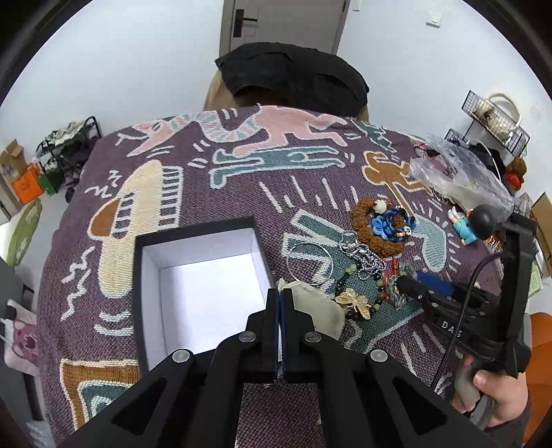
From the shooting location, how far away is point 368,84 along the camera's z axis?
100.1 centimetres

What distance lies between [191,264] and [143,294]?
0.222ft

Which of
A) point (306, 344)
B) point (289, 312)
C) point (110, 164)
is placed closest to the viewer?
point (306, 344)

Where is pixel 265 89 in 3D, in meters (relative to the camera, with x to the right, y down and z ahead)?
(-0.034, -0.418, 0.481)

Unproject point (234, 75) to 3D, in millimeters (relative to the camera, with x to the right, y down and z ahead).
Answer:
(-115, -437, 433)

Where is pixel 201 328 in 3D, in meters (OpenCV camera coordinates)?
(-0.067, 0.079, 0.167)

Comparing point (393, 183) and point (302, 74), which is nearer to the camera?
point (393, 183)

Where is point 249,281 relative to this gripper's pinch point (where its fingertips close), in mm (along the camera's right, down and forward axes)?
(-27, 5, 68)

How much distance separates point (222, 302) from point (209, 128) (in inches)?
13.08

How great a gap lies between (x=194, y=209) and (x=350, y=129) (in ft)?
1.285

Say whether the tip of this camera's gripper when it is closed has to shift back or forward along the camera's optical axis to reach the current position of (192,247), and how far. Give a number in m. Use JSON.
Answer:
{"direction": "forward", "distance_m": 0.048}

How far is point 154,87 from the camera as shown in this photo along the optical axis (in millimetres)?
1036

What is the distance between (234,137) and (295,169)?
135 millimetres

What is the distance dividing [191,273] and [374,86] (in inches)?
56.11

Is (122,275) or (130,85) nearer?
(122,275)

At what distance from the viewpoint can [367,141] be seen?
0.418 meters

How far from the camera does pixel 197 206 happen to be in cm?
24.8

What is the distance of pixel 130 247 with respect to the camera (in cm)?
20.2

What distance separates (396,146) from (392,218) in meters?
0.299

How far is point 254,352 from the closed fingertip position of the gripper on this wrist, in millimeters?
58

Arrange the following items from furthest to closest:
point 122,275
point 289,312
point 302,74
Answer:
point 302,74 > point 122,275 > point 289,312

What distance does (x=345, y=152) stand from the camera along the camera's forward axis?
1.216ft

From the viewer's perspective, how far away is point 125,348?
0.141 m

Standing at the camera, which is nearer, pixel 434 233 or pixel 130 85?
pixel 434 233

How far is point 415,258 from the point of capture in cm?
25.0

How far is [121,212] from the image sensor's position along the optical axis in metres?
0.226

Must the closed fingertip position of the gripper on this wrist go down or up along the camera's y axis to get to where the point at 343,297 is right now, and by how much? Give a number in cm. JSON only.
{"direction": "down", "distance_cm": 2.3}
